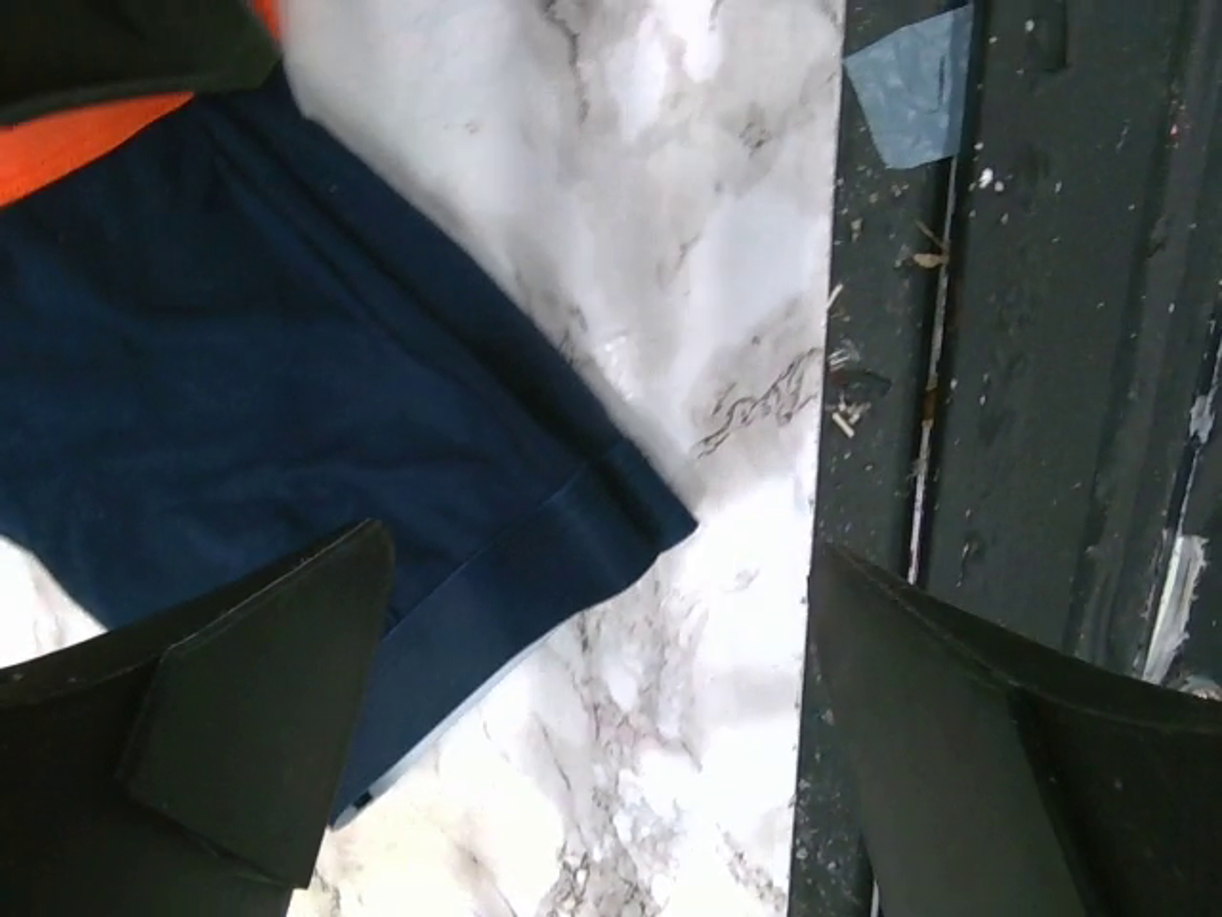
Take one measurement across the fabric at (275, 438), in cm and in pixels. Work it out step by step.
Actual span ~ 17.9 cm
Edges: (52, 186), (486, 677)
Apparent span = sqrt((486 - 52)**2 + (677 - 186)**2) = 655 px
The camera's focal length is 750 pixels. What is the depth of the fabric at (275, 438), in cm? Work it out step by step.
Depth = focal length * actual span / apparent span = 750 * 17.9 / 655 = 20.5 cm
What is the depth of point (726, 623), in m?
0.224
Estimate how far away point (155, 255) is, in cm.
19.8
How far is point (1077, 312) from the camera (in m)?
0.182
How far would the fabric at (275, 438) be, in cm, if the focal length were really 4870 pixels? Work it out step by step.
Depth = focal length * actual span / apparent span = 4870 * 17.9 / 655 = 133.1 cm
